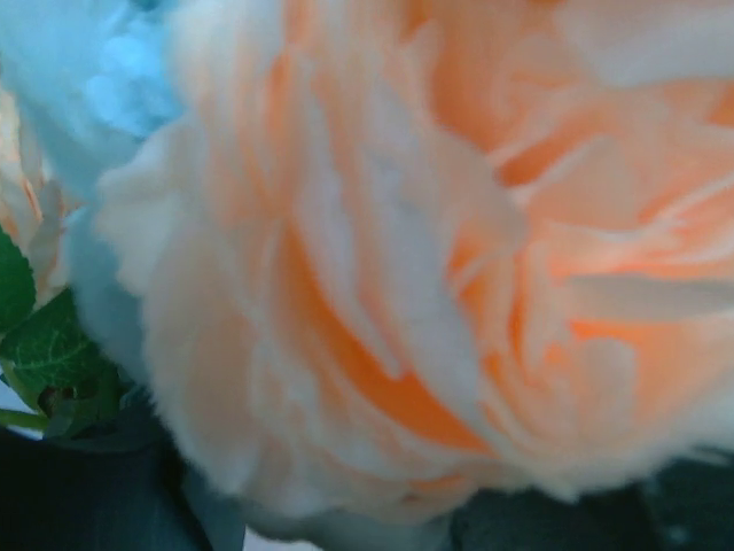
Input: Depth to the spot at pixel (18, 199), please.
Output: roughly 10.3 cm
Input: What's the distance to the spot at pixel (43, 409) from the camera position?
Output: roughly 12.2 cm
Input: How far off is the spot at pixel (61, 400) from whoever took this picture?
Output: roughly 11.9 cm
Input: Depth of the spot at pixel (88, 362) from the viewer?
Output: roughly 11.7 cm
Input: Would you say the spot at pixel (46, 342) or the spot at pixel (497, 352) is farther from the camera?
Output: the spot at pixel (46, 342)
Input: Guess how far the spot at pixel (453, 29) is from the lens.
Output: roughly 5.3 cm
Input: Give an estimate of the distance between the spot at pixel (43, 409) and the spot at pixel (88, 362).
Output: roughly 2.1 cm
Input: How long would a straight line from the spot at pixel (61, 400) to the spot at pixel (18, 199) be?
Output: roughly 5.1 cm
